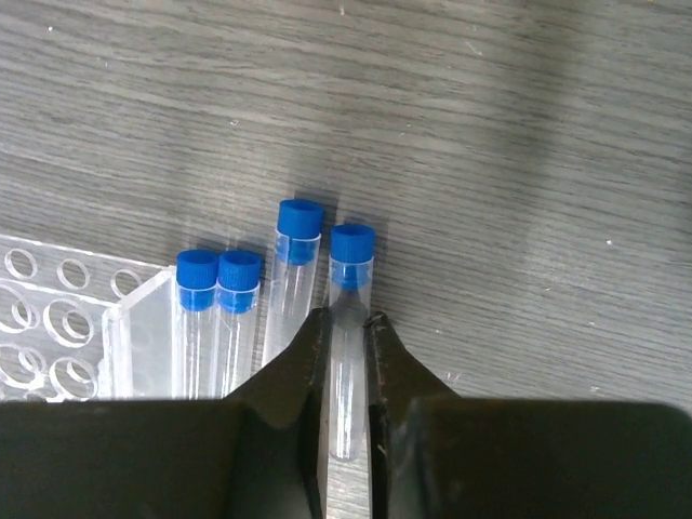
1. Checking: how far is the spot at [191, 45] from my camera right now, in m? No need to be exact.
0.13 metres
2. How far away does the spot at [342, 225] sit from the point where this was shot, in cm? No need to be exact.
14 centimetres
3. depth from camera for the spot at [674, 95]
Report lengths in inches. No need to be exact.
5 inches
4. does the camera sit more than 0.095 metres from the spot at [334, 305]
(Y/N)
Y
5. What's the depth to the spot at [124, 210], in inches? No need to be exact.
6 inches
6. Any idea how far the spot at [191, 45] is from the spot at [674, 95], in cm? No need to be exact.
13 centimetres
